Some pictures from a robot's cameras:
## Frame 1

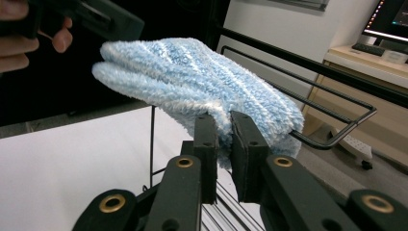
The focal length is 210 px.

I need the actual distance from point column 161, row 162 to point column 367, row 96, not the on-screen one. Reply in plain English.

46.7 inches or so.

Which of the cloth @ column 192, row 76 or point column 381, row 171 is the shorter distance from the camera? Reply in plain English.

It's the cloth @ column 192, row 76.

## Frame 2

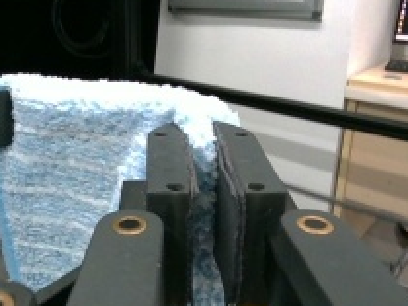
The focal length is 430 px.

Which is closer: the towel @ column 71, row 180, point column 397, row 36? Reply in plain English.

Closer: the towel @ column 71, row 180

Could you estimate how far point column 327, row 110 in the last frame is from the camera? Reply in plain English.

The camera is 44.5 inches from point column 327, row 110 in the last frame.

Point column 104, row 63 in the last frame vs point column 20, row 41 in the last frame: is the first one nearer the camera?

Nope.

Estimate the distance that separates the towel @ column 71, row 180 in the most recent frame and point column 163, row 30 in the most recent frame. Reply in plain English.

About 63.1 inches apart.

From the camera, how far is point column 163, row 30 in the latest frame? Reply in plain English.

I'd say 66.2 inches.

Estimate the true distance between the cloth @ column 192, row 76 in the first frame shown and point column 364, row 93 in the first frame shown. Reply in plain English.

The distance is about 52.0 inches.

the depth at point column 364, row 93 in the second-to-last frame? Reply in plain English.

Point column 364, row 93 in the second-to-last frame sits about 43.6 inches away.

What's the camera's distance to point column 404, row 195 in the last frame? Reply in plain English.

Point column 404, row 195 in the last frame sits about 55.5 inches away.

